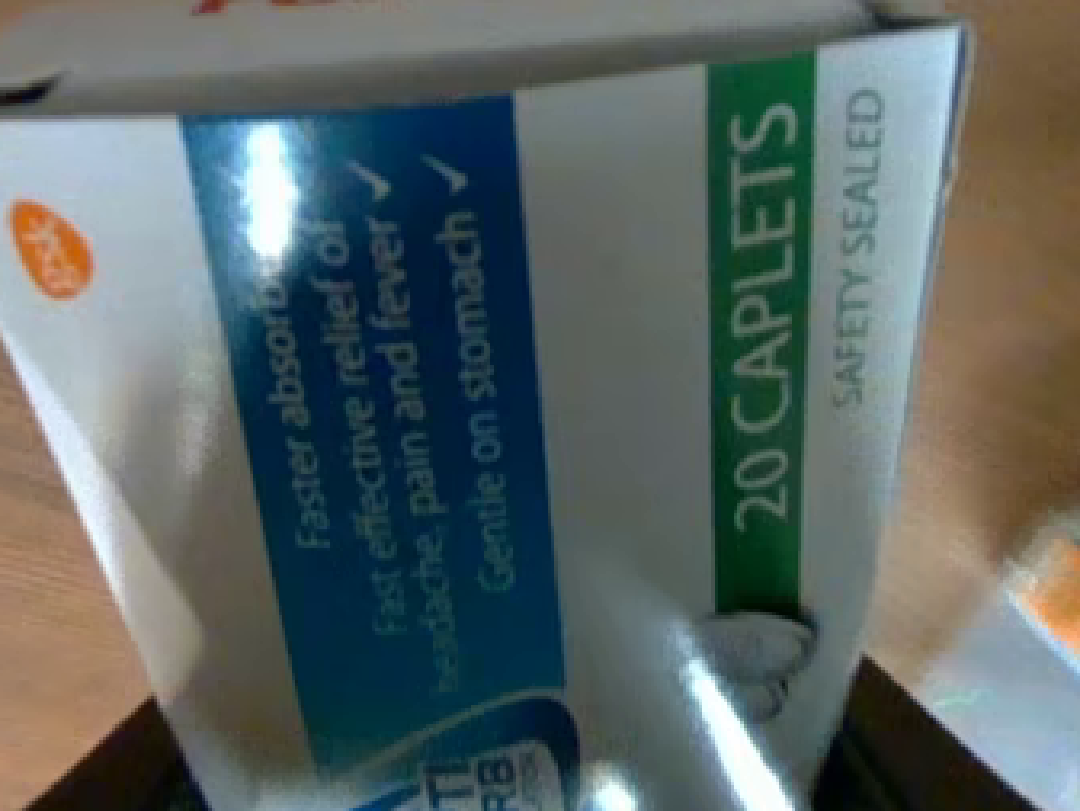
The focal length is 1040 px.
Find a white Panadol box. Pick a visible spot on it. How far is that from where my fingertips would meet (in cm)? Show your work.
Where the fingertips would meet: pixel (529, 652), depth ≈ 9.5 cm
White Panadol box: pixel (447, 238), depth ≈ 5.1 cm
Ahead = object depth - fingertip depth = 5.1 - 9.5 = -4.4 cm
Right of the fingertips ≈ -0.4 cm
Down from the fingertips ≈ -3.6 cm
Total distance = √(ahead² + right² + down²) = √((-4.4)² + (-0.4)² + (-3.6)²) = 5.7 cm
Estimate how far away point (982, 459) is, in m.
0.301
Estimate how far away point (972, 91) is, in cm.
25.8
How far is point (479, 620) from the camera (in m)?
0.062
